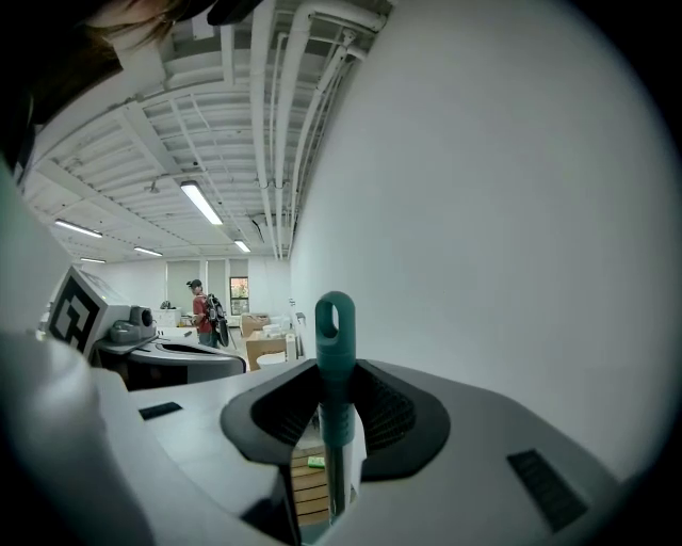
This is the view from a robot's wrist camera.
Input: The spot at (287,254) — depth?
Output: 3901mm
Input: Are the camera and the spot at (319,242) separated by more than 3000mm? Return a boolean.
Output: false
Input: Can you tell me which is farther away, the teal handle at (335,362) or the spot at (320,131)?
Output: the spot at (320,131)
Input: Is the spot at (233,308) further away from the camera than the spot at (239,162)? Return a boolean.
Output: true
